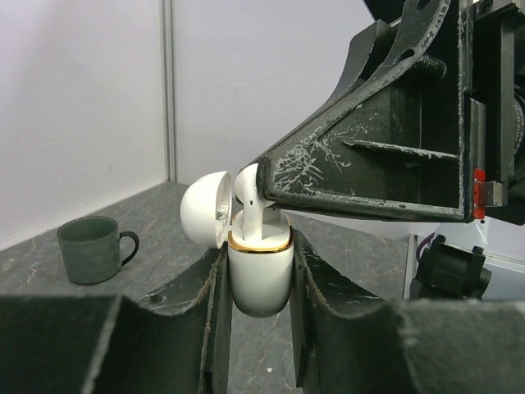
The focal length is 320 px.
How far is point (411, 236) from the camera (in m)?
0.78
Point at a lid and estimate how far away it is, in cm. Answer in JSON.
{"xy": [207, 200], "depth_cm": 10.3}
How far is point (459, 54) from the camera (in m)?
0.13
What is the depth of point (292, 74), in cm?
78.5
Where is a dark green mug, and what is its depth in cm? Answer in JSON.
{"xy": [88, 250], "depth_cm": 50.2}
